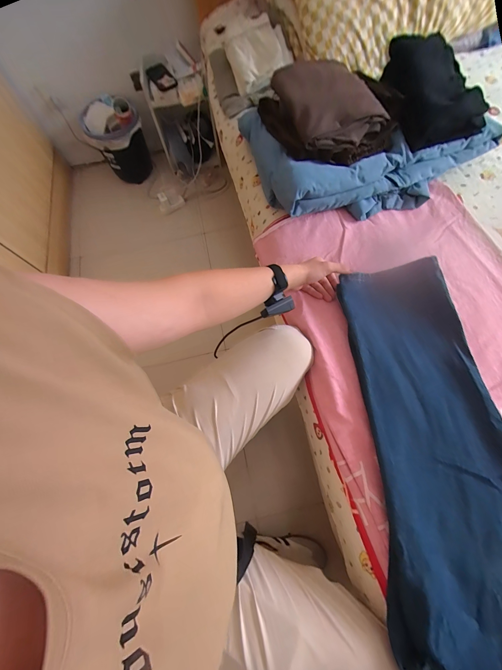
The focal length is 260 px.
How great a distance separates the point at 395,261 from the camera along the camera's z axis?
641 millimetres

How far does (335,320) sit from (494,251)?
44.4 cm

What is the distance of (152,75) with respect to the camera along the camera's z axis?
104.9 cm

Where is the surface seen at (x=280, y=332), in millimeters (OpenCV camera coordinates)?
(63, -5, 551)

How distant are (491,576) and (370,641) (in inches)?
8.27

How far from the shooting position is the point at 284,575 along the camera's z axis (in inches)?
18.46

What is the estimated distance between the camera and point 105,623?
182 millimetres

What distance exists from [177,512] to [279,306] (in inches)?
14.96

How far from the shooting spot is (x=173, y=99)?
1056 mm

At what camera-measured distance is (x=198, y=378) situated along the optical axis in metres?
0.56

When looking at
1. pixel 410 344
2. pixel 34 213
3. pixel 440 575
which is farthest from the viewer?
pixel 34 213

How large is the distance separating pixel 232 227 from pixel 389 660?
1.41 meters

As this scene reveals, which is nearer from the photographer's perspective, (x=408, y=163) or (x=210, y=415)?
(x=210, y=415)

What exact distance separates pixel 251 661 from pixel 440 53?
128.1 centimetres

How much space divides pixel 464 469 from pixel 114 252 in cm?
155.4

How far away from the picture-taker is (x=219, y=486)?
0.40m

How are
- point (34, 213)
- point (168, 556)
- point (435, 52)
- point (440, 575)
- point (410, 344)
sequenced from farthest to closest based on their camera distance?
point (34, 213) > point (435, 52) > point (410, 344) > point (440, 575) > point (168, 556)

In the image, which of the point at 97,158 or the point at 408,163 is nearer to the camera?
the point at 408,163

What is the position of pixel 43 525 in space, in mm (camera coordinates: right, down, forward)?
(-133, 121, 169)

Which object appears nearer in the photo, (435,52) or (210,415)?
(210,415)

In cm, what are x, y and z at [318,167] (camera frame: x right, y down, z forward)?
(16.5, -40.3, 62.1)

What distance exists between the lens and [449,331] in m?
0.54

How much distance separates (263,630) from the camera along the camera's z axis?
38.8cm
